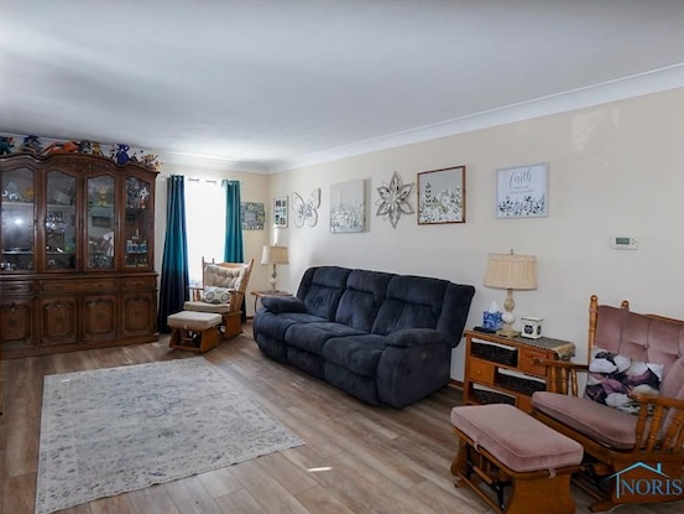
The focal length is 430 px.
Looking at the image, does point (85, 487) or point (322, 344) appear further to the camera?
point (322, 344)

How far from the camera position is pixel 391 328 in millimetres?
4155

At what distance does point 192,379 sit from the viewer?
4.13m

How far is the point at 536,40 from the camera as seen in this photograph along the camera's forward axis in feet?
7.74

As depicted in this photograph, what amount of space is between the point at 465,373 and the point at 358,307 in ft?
4.61

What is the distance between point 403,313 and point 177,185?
3.75m

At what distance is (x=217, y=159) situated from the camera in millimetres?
6291

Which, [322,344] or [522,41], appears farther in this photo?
[322,344]

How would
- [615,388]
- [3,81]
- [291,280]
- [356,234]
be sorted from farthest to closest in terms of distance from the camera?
1. [291,280]
2. [356,234]
3. [3,81]
4. [615,388]

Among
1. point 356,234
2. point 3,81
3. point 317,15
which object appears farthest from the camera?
point 356,234

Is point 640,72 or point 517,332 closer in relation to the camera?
point 640,72

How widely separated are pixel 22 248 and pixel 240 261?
2648 mm

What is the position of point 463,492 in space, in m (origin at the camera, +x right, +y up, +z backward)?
(0.66, -1.29, -2.35)

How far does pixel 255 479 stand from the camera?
248 cm

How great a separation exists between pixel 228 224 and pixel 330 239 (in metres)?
1.76

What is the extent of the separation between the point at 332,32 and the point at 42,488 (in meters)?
2.90

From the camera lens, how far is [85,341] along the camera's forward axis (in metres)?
5.10

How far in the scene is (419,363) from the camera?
3.51 m

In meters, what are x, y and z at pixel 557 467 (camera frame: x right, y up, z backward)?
(1.03, -1.01, -2.05)

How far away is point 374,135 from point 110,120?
265 cm

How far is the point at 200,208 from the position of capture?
6320 mm

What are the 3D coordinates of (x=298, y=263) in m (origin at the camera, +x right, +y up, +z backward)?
(-0.63, -0.09, -6.37)

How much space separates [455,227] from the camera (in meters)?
4.07
